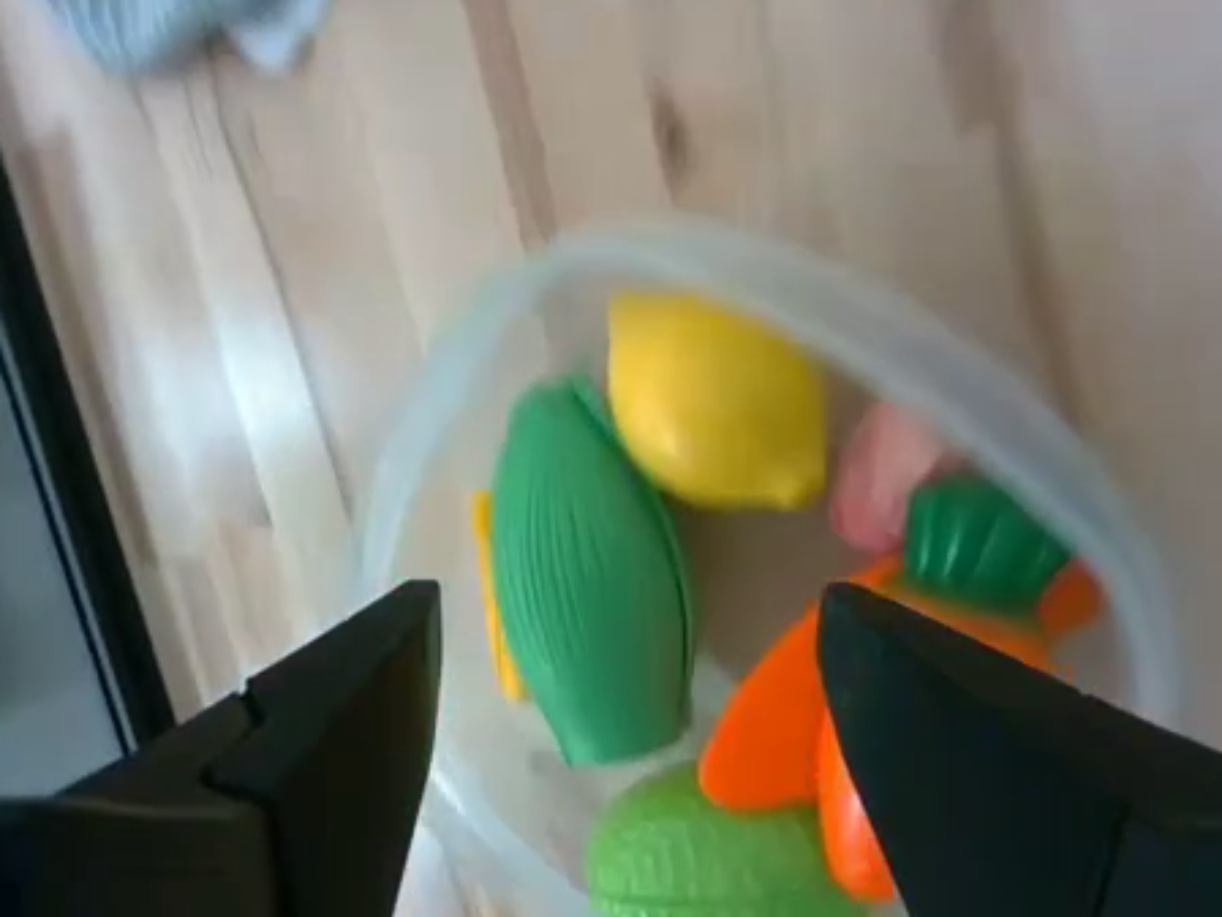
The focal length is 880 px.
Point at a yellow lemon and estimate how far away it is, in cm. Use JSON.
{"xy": [711, 401], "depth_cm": 19.4}
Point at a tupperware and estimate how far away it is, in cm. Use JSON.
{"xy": [766, 594], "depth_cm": 23.1}
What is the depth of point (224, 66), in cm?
31.6
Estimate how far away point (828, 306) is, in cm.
22.4
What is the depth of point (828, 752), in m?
0.193
